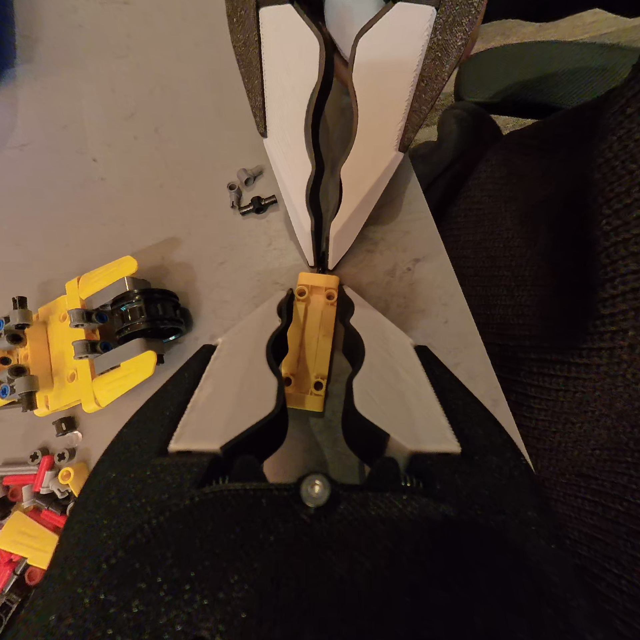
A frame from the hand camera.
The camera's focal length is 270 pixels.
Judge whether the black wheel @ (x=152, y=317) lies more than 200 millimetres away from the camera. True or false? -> False
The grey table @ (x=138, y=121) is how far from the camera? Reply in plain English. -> About 187 millimetres from the camera.
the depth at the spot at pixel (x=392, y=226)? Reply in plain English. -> The depth is 163 millimetres.
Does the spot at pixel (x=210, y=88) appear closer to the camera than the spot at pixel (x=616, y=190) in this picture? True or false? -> False
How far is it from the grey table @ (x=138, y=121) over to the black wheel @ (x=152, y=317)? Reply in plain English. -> That's roughly 156 millimetres.
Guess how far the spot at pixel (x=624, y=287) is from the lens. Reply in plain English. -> About 105 millimetres from the camera.
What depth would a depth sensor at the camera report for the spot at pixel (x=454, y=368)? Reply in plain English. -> About 143 millimetres from the camera.
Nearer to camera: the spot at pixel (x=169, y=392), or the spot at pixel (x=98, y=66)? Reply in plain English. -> It's the spot at pixel (x=169, y=392).
